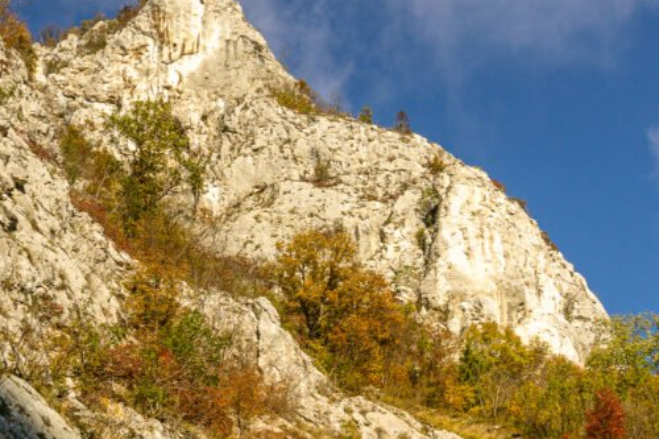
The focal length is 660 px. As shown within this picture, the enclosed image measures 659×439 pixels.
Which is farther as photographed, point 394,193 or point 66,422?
point 394,193

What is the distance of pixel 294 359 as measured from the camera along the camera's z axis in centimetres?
3444

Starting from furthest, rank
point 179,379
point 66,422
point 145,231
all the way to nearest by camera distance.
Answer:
point 145,231, point 179,379, point 66,422

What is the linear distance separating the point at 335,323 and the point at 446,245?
21758mm

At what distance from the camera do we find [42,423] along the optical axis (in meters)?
18.8

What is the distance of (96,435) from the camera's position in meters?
20.6

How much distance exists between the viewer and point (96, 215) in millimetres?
37363

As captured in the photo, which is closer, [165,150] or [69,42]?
[165,150]

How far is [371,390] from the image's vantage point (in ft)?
130

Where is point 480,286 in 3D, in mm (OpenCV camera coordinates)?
(13972, 6368, 61382)

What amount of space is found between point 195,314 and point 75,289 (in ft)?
18.2

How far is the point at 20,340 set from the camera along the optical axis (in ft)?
74.6

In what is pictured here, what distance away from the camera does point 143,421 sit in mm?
22766

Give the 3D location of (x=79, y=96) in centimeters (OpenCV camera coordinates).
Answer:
(-2525, -1216, 6771)

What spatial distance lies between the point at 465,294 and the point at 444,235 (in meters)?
6.39

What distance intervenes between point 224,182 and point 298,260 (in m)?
23.1

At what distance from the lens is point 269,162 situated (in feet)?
226

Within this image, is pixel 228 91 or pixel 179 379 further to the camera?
pixel 228 91

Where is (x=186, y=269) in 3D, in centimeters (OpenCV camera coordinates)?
(-815, 290, 3721)

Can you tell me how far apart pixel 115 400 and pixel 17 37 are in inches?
1651

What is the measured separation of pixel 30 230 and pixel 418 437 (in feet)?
68.2

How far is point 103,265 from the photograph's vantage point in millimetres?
31900

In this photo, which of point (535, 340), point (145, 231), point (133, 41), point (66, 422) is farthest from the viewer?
point (133, 41)
